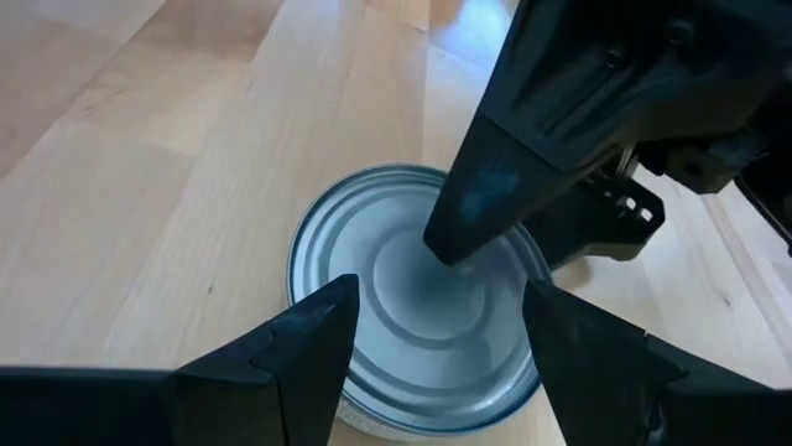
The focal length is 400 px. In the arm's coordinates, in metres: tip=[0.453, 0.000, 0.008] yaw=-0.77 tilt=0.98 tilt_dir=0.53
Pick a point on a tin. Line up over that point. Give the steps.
Tin: pixel (415, 297)
Where the gripper would land: (429, 303)
Error right in the image ~ -0.004 m
Error up in the image ~ 0.001 m
Image right, in the arm's axes = (cos(yaw), sin(yaw)) = (cos(-0.77), sin(-0.77)) = (0.718, -0.696)
Image up, in the arm's axes = (-sin(yaw), cos(yaw)) = (0.696, 0.718)
Move = error right * image right + error up * image up = -0.004 * (0.718, -0.696) + 0.001 * (0.696, 0.718) = (-0.002, 0.004) m
Target = tip + move = (0.453, 0.000) + (-0.002, 0.004) = (0.451, 0.004) m
Length of the move = sqrt((-0.002)**2 + 0.004**2) = 0.004 m
Lined up before the move (within 0.02 m)? 0.004 < 0.02, so yes
